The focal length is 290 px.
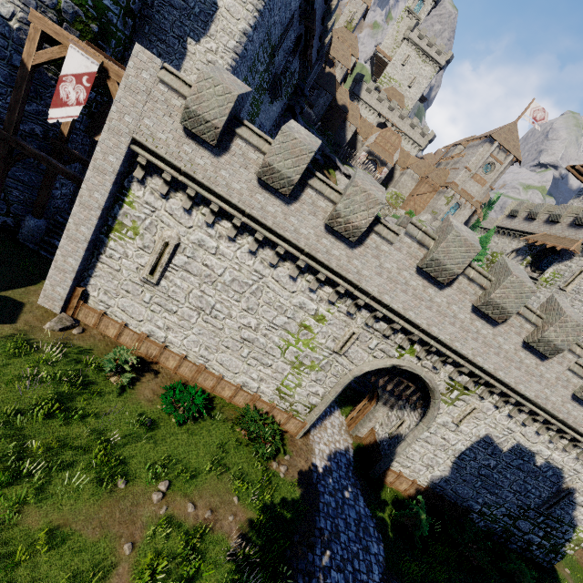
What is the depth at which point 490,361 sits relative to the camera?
12.9 m

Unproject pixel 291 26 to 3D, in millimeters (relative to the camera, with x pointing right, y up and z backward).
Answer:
(-29, 17064, -18797)

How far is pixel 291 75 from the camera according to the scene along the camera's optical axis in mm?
26766

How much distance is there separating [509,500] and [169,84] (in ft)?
84.9

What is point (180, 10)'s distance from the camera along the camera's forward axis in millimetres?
14234

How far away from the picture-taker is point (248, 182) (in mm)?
10680

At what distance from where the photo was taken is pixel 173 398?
40.9 feet

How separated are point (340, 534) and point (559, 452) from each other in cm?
1264

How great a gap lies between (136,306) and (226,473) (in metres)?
7.93

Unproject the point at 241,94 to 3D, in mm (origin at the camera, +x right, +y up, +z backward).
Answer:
(-1622, 6443, -9523)

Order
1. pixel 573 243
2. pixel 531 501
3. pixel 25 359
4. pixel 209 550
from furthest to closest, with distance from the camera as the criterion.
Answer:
pixel 573 243
pixel 531 501
pixel 25 359
pixel 209 550

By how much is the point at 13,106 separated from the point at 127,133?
4.96 meters

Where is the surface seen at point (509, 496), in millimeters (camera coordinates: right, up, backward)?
(12338, -11616, -16484)

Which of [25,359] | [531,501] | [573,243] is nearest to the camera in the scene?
[25,359]

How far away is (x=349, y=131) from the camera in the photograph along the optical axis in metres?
51.4

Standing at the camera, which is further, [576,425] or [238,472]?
[576,425]

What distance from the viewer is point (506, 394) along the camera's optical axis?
1399 centimetres

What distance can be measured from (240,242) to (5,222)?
43.2 feet

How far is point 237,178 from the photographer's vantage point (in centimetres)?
1063

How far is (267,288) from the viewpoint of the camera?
12578mm

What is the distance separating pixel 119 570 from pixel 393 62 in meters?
85.4

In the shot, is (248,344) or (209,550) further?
(248,344)

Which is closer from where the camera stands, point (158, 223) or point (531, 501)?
point (158, 223)
